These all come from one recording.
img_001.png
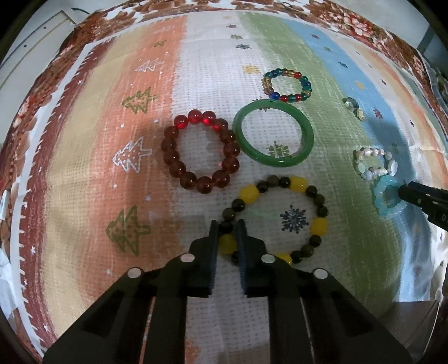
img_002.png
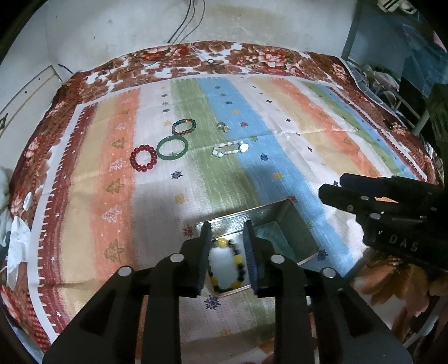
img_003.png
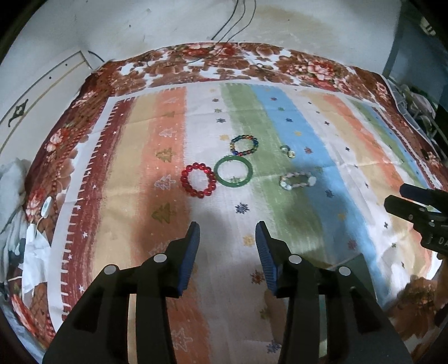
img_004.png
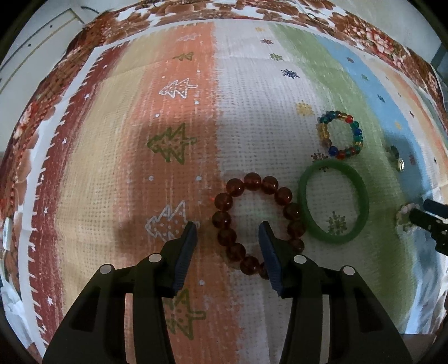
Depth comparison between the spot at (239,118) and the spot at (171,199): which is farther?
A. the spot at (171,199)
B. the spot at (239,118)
B
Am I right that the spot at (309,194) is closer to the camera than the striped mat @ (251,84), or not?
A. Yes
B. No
A
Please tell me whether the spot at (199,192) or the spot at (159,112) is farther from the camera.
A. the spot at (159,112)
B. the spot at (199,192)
A
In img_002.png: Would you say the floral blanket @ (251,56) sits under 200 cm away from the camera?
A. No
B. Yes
B
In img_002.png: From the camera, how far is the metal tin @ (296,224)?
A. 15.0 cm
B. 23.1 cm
B
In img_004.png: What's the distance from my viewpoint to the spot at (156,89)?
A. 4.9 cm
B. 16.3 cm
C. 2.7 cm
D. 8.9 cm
B
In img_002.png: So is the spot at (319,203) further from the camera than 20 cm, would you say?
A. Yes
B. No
A
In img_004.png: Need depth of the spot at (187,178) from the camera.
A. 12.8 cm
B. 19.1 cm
A
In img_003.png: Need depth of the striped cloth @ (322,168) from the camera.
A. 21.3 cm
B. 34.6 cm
B
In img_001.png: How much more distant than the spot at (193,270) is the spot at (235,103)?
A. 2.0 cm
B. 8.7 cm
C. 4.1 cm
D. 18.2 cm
B
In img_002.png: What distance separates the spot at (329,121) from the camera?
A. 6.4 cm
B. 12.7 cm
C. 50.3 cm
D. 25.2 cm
C
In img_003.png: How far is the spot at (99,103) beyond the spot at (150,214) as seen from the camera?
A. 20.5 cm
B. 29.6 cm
A
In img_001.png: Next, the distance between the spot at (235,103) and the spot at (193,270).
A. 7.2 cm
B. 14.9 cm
B
